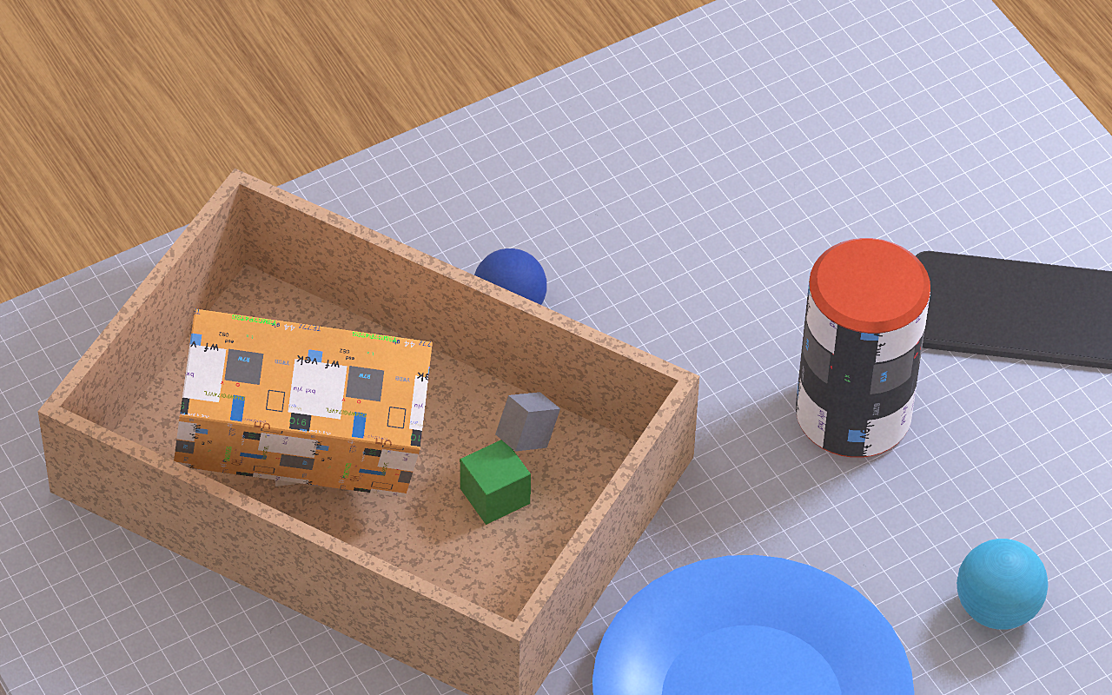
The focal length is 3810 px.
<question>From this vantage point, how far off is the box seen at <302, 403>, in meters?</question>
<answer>2.02m</answer>
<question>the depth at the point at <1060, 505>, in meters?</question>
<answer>2.13m</answer>
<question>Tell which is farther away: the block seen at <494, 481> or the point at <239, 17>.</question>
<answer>the point at <239, 17></answer>
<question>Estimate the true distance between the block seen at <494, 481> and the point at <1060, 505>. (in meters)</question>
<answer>0.32m</answer>
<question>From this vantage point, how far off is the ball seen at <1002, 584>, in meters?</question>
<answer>2.04m</answer>
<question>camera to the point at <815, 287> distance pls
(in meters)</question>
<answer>2.07m</answer>
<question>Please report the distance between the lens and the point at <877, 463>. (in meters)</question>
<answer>2.14m</answer>
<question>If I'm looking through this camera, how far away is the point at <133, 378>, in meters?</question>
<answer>2.14m</answer>
